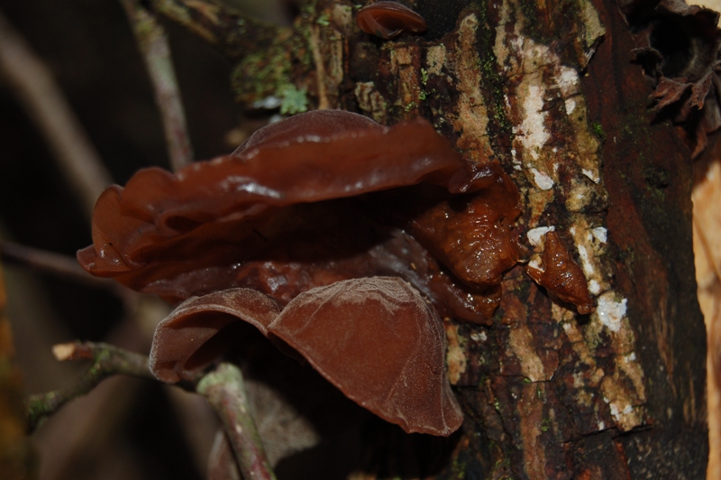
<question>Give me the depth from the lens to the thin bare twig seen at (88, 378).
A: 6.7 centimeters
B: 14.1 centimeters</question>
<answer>B</answer>
